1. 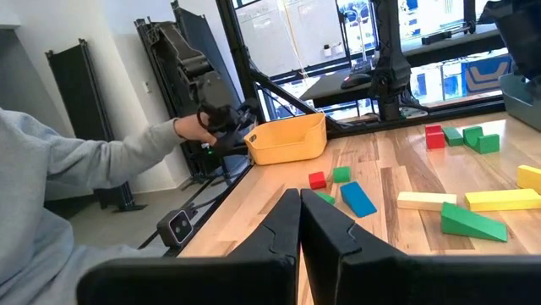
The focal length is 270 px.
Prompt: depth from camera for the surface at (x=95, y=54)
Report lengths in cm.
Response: Estimated at 249.2 centimeters.

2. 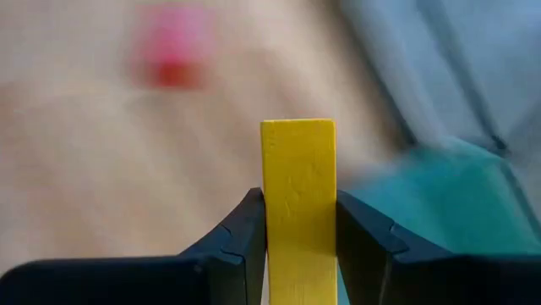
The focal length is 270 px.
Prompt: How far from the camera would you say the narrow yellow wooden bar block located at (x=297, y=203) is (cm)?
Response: The camera is 9.1 centimeters from the narrow yellow wooden bar block located at (x=297, y=203).

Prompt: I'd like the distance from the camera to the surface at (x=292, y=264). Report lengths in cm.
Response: I'd say 9.1 centimeters.

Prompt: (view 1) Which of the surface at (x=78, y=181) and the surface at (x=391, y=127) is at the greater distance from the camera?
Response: The surface at (x=391, y=127), it's more distant.

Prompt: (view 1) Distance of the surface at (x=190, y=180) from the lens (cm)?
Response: I'd say 316.9 centimeters.

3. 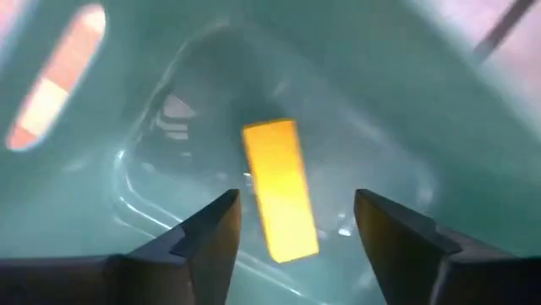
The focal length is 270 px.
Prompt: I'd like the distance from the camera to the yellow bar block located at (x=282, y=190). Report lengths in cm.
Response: Roughly 13.9 centimeters.

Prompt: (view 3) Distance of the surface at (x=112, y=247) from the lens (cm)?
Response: Depth: 14.5 centimeters.

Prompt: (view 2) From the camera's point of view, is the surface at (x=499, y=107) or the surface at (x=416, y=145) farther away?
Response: That would be the surface at (x=499, y=107).

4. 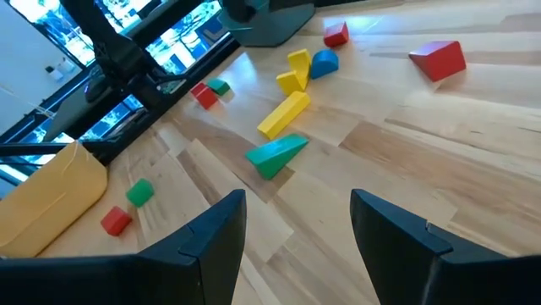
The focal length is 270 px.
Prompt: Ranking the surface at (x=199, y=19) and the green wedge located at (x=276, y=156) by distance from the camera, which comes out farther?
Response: The surface at (x=199, y=19) is deeper.

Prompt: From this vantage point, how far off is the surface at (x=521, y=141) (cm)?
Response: Somewhere near 18.5 centimeters.

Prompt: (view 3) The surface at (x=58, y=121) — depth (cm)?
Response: Roughly 8.8 centimeters from the viewpoint.

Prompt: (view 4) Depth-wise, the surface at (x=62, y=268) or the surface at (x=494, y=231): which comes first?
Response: The surface at (x=62, y=268) is closer.

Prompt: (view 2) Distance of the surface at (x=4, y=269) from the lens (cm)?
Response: The surface at (x=4, y=269) sits about 16.4 centimeters away.

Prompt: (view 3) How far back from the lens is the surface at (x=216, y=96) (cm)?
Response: Looks like 14.0 centimeters.

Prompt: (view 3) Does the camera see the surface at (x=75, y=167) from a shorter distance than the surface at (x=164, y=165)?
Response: Yes

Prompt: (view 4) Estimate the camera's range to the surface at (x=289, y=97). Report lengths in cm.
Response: It's about 35.1 centimeters away.

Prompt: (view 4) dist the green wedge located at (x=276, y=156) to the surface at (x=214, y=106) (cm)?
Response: Close to 25.8 centimeters.

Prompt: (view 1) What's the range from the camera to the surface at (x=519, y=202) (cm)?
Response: Close to 33.1 centimeters.

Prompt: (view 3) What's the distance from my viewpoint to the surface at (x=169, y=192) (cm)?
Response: Estimated at 14.7 centimeters.

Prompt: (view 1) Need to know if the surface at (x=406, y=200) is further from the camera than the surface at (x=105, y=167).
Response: No

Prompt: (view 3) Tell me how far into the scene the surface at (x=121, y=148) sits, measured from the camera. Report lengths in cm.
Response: 13.9 centimeters from the camera.

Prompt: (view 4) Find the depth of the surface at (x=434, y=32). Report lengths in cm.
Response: The camera is 31.2 centimeters from the surface at (x=434, y=32).

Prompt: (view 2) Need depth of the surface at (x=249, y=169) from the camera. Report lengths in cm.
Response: Approximately 21.8 centimeters.

